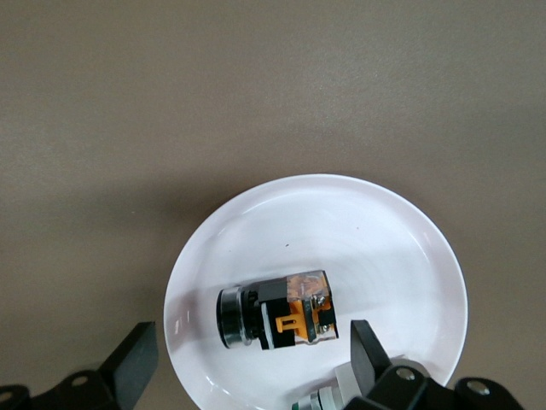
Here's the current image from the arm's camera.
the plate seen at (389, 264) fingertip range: 0.099 meters
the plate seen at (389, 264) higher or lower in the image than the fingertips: higher
